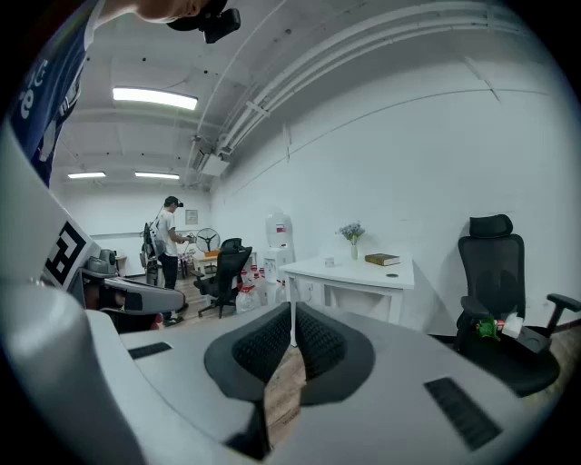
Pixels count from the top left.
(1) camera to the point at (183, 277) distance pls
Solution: 3705 millimetres
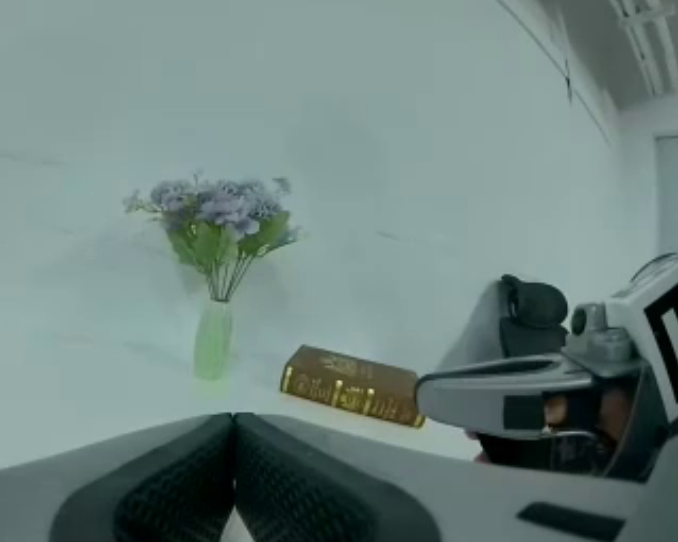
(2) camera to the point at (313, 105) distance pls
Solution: 667 millimetres
